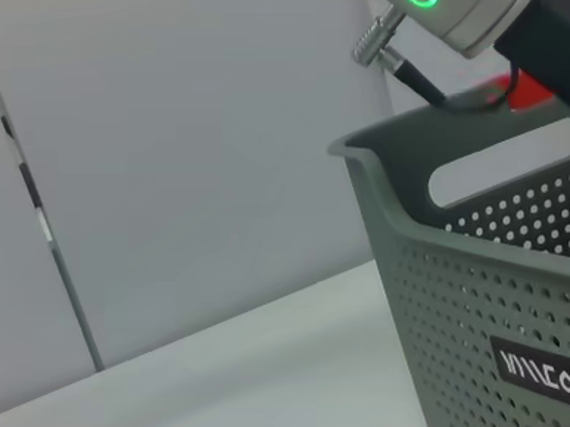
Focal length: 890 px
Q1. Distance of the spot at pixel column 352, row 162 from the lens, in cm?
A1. Roughly 46.9 centimetres.

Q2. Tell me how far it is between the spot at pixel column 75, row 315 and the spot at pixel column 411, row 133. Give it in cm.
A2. Roughly 45.2 centimetres.

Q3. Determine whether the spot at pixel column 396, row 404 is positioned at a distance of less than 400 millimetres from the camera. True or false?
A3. False.

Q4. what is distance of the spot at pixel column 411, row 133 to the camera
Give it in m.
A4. Roughly 0.539 metres.

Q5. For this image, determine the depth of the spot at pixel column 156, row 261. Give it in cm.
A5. Roughly 88.4 centimetres.

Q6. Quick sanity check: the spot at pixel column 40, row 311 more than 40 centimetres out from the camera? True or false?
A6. True.

